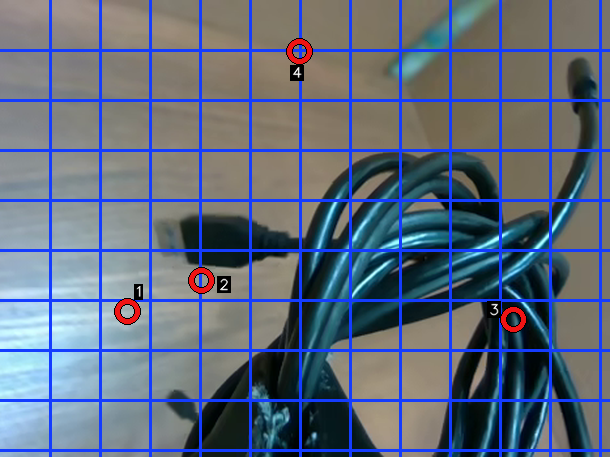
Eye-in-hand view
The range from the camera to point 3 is 0.11 m.
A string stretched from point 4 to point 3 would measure 0.71 m.
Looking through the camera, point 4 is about 0.74 m away.
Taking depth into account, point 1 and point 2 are 0.08 m apart.
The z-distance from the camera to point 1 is 0.40 m.
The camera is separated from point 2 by 0.46 m.
